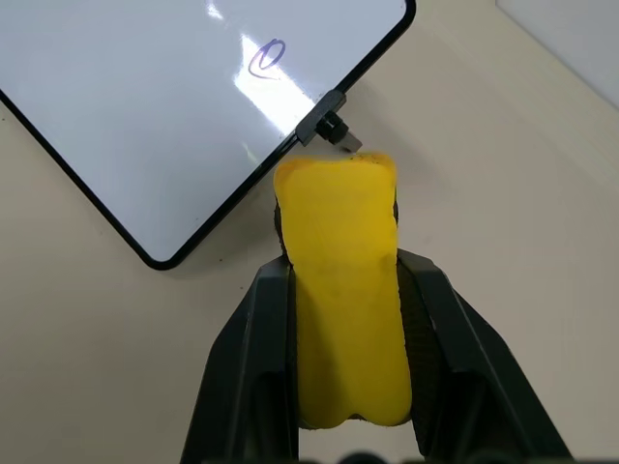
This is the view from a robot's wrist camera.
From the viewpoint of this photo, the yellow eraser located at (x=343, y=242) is 8.6 centimetres away.
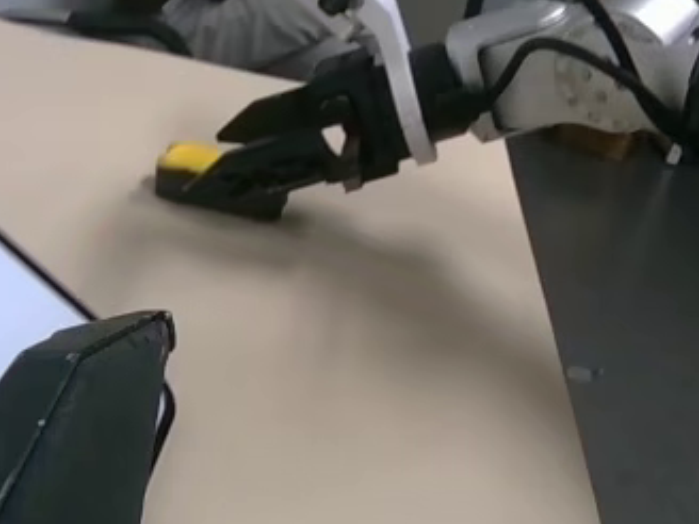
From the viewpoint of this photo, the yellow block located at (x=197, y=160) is 42.3 centimetres away.
